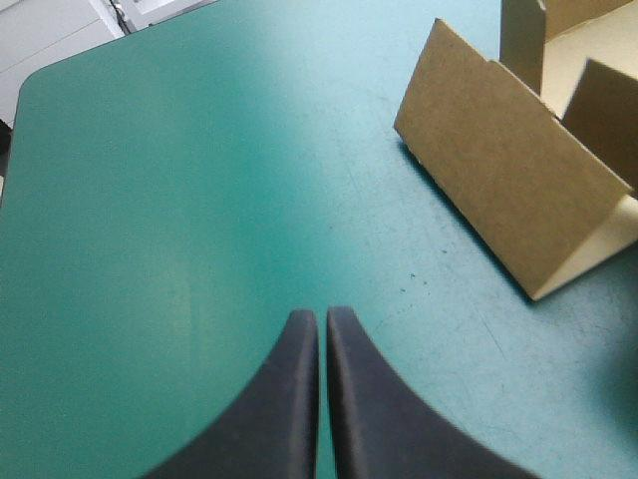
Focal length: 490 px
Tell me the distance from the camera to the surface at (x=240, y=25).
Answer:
It's 59 cm away.
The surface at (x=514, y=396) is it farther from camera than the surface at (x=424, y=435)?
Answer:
yes
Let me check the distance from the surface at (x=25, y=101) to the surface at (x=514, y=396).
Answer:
It's about 62 cm.
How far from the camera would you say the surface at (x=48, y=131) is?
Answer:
The camera is 57 cm from the surface at (x=48, y=131).
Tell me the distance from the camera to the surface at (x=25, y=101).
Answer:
The depth is 61 cm.
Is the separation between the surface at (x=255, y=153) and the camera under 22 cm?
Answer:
no
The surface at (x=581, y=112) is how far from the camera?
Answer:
Depth: 33 cm.
